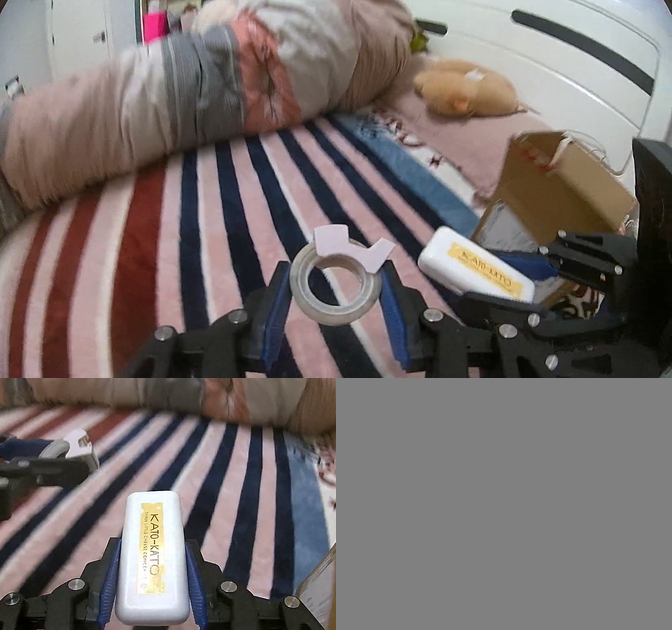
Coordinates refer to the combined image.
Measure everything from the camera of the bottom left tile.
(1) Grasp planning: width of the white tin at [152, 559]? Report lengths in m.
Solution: ~0.033 m
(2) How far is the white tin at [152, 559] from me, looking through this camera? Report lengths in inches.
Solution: ~4.0 in
